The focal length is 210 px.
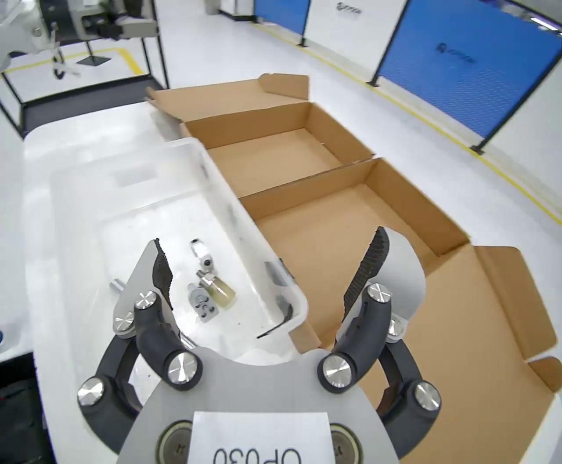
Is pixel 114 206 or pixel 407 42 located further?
pixel 407 42

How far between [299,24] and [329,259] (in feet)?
14.44

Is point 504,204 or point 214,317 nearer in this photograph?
point 214,317

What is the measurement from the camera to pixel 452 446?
219 millimetres

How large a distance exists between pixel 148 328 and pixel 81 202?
0.35 meters

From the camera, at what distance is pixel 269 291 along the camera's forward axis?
0.30m

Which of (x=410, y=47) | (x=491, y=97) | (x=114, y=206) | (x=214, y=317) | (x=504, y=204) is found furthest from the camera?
(x=410, y=47)

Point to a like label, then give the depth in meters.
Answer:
[258,439], 0.047 meters

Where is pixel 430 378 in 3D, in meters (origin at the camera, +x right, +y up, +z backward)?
(0.181, -0.175, -0.240)

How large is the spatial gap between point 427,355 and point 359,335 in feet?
0.87

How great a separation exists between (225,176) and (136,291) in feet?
1.15

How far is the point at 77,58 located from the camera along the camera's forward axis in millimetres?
1747

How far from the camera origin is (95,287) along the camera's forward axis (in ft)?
0.89

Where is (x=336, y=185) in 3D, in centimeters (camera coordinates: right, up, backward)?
(11.3, 8.8, -41.6)

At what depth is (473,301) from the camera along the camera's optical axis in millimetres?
299

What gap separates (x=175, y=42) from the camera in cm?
236.8

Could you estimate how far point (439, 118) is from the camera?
2.27 metres

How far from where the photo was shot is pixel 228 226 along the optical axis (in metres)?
0.34
